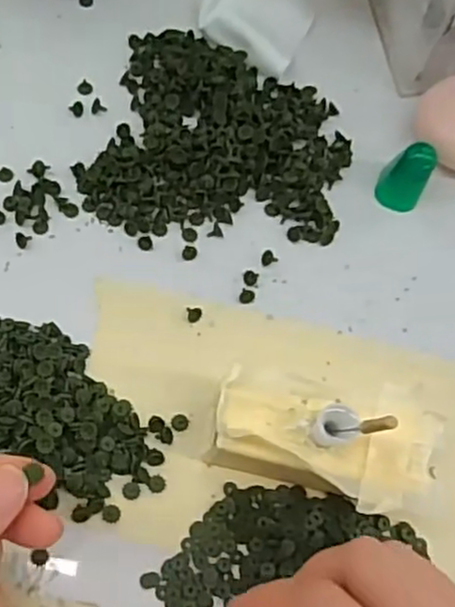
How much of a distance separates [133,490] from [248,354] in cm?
7.8

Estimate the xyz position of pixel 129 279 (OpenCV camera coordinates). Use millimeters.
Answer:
(-45, -10, 303)

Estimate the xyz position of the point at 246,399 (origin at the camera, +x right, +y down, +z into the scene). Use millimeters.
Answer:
(6, 37, 256)

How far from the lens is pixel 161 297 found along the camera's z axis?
303 mm

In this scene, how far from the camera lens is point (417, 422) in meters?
0.26

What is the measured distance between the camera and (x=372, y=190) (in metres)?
0.34

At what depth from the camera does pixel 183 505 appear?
0.875 feet

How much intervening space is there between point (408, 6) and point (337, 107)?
0.178 ft

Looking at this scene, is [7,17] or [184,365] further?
[7,17]

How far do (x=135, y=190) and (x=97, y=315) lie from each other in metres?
0.06

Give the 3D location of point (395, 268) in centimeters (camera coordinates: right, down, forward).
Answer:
(7.4, -1.4, 32.7)

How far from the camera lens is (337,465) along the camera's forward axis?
0.825 ft

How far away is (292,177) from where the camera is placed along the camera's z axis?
328 millimetres

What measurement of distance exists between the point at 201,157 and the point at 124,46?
8.1cm

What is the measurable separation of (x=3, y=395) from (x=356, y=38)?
0.843 ft

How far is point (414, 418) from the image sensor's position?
26.3cm

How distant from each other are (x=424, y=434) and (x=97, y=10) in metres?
0.26

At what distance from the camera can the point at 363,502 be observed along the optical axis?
24.7cm

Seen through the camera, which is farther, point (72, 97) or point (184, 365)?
point (72, 97)

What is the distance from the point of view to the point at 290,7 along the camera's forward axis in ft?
1.22
